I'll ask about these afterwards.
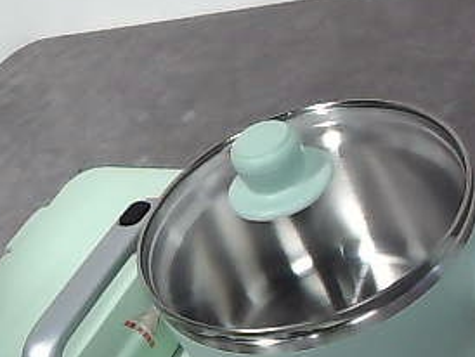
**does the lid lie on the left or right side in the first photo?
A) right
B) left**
A) right

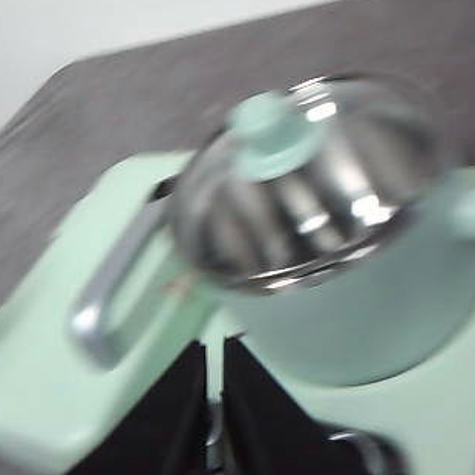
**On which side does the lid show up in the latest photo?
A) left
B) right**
B) right

